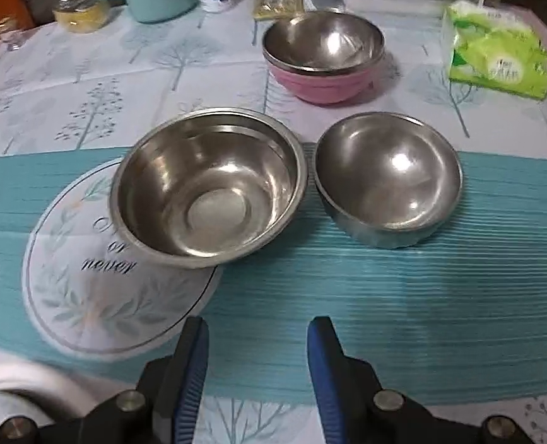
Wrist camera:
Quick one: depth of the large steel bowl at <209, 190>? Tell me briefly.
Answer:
About 33 cm.
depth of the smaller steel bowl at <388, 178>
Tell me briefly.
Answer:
About 29 cm from the camera.
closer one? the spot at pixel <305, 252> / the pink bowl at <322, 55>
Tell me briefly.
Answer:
Should be the spot at pixel <305, 252>.
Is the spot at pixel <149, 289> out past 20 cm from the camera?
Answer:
Yes.
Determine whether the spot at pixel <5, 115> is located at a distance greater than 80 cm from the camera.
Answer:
No.
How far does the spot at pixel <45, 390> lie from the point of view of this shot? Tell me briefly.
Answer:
About 23 cm from the camera.
